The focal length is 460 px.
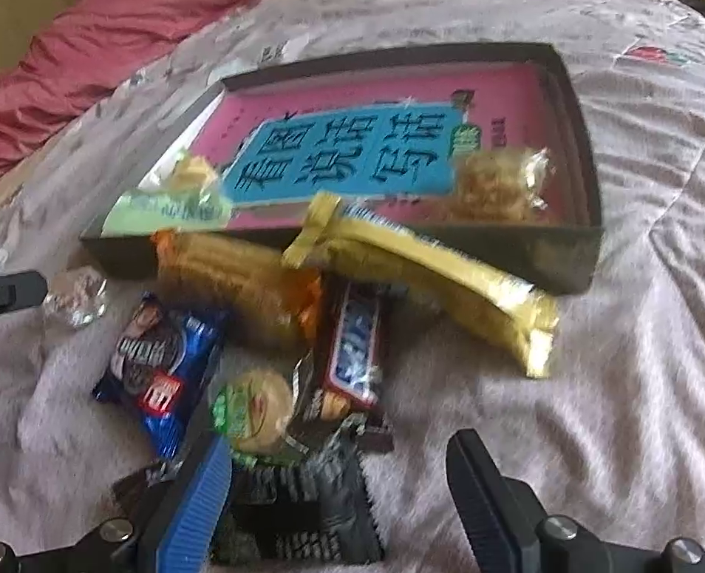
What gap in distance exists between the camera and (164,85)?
0.532 meters

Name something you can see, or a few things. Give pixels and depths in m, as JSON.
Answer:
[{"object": "dark tray", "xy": [569, 257], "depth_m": 0.175}]

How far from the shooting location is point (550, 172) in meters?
0.234

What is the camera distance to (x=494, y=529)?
2.97 inches

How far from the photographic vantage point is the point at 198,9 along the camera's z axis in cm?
74.8

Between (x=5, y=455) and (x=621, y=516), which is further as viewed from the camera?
(x=5, y=455)

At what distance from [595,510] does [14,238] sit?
515 mm

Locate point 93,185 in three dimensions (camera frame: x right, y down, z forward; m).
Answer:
(-0.244, -0.100, 0.373)

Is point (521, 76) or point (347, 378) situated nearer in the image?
point (347, 378)

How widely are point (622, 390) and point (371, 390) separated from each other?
0.101m

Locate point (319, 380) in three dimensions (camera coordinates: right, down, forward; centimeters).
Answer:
(-1.3, 3.7, 17.5)

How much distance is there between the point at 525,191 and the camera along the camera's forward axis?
0.618ft

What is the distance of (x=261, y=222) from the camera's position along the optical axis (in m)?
0.263

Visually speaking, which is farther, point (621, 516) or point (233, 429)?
point (233, 429)

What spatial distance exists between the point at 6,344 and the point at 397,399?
0.269 meters

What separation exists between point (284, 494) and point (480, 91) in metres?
0.302

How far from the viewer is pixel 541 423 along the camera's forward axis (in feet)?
0.499

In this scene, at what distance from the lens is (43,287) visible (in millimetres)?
192
